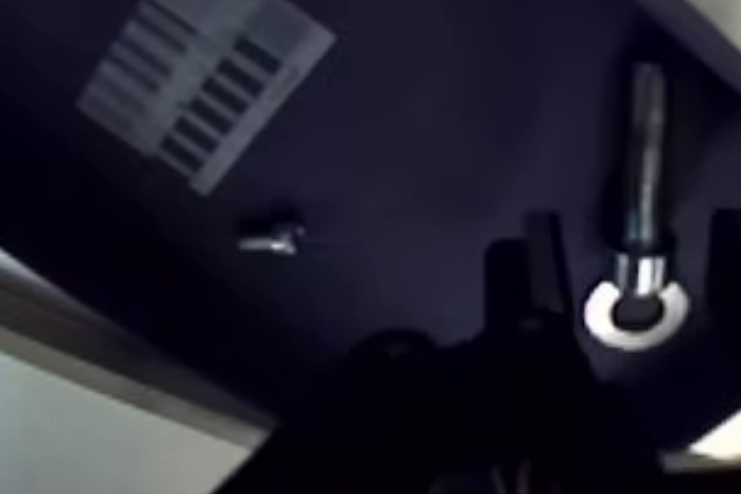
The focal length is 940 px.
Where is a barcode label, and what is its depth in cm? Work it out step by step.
Pixel: (218, 50)
Edges: (131, 17), (271, 119)
Apparent size = √((271 − 131)² + (119 − 17)²) = 173 px
Real size ≈ 3.6 cm
Distance = focal length × real size ÷ apparent size = 940 × 3.6 ÷ 173 = 19.6 cm
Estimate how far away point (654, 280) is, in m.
0.193
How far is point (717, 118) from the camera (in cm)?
19.0
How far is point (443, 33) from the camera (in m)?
0.182
